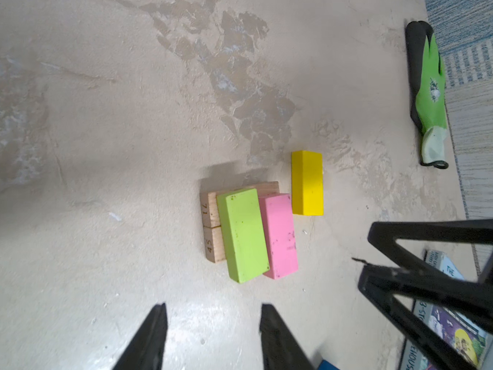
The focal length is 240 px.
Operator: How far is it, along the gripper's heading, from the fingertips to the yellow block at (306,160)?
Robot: 15.7 cm
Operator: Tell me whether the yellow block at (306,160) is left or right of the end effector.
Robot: right
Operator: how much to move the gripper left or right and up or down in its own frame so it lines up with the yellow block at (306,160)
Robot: 9.7 cm right / 2.8 cm down
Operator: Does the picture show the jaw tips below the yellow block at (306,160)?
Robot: yes
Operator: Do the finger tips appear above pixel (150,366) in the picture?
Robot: yes
